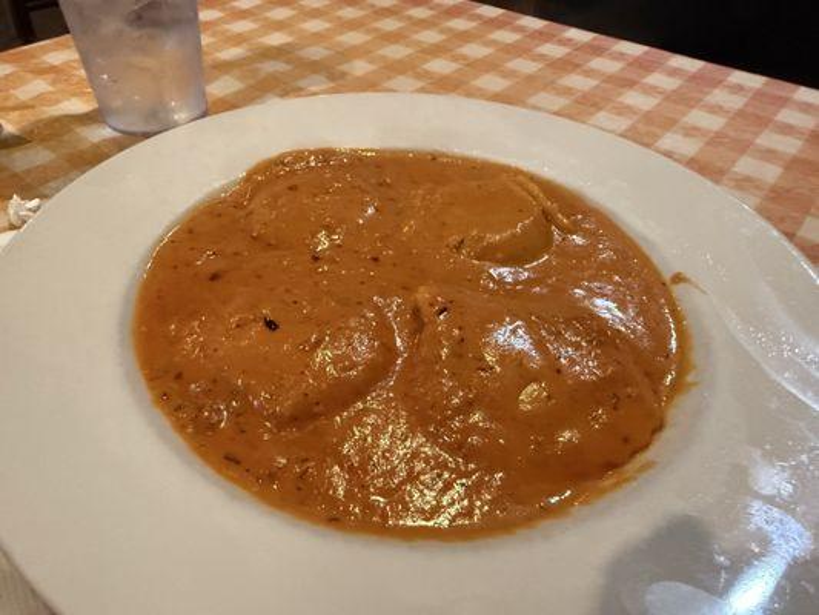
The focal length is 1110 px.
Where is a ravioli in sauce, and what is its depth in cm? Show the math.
Position in the image: (406, 343)
Edge pixels: (139, 315), (683, 366)
Apparent span = √((683 - 139)² + (366 - 315)²) = 546 px
Real span ≈ 18.5 cm
Distance = focal length × real span / apparent span = 1110 × 18.5 / 546 = 37.6 cm
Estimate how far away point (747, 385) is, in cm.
35.9
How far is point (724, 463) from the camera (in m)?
0.33
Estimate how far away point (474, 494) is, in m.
0.34
